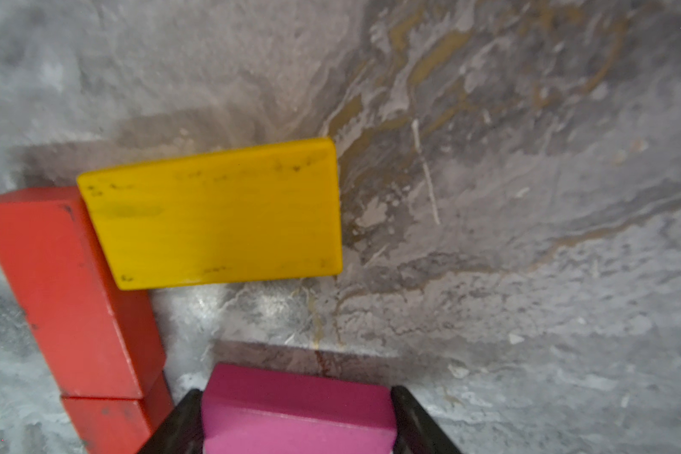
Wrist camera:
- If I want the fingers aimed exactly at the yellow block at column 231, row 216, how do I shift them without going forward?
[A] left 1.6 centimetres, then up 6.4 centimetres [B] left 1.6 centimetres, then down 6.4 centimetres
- A
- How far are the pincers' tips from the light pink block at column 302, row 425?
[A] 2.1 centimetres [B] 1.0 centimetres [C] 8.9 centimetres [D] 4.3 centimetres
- B
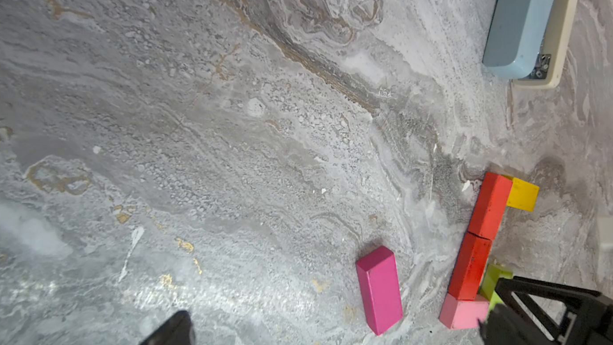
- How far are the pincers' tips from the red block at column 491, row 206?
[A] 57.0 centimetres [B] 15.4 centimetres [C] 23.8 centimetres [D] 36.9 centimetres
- C
